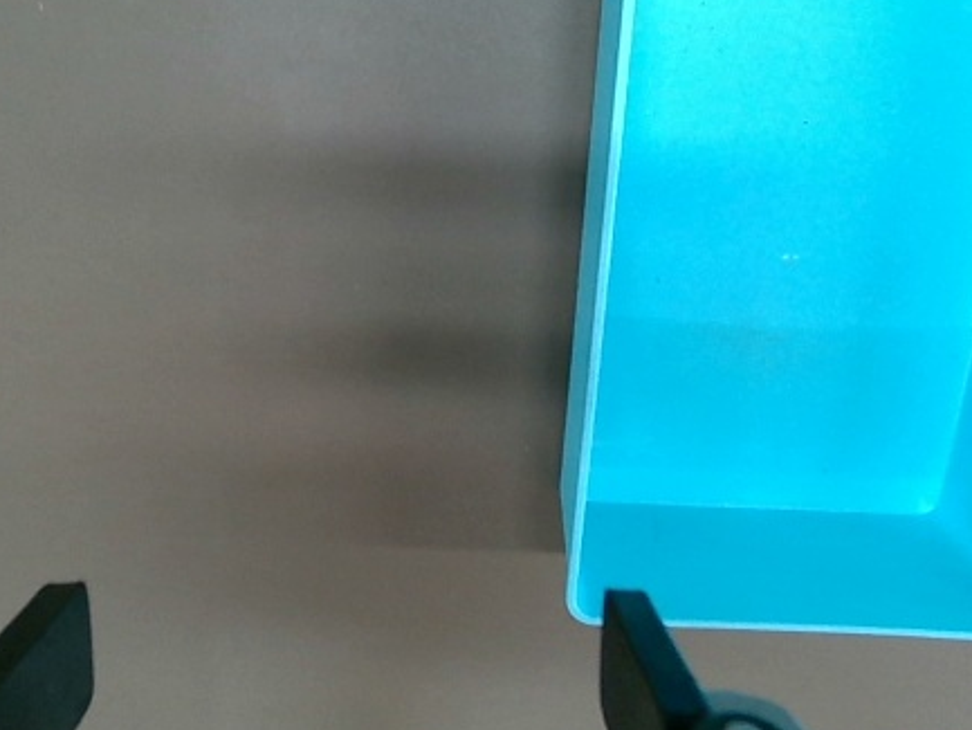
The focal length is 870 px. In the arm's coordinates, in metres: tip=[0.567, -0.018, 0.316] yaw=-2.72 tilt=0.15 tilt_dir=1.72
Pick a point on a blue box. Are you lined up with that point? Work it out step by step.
Blue box: pixel (847, 409)
Spot straight below the gripper: (408, 254)
Offset right in the image ≈ 0.248 m
Offset up in the image ≈ -0.092 m
Image right, in the arm's axes = (cos(yaw), sin(yaw)) = (cos(-2.72), sin(-2.72)) = (-0.912, -0.409)
Image up, in the arm's axes = (-sin(yaw), cos(yaw)) = (0.409, -0.912)
Move = offset right * image right + offset up * image up = 0.248 * (-0.912, -0.409) + (-0.092) * (0.409, -0.912) = (-0.264, -0.018) m
Goal = tip + move = (0.567, -0.018) + (-0.264, -0.018) = (0.303, -0.036) m
Length of the move = sqrt((-0.264)^2 + (-0.018)^2) = 0.265 m
Lined up (within 0.02 m)? 0.265 >= 0.02, so no
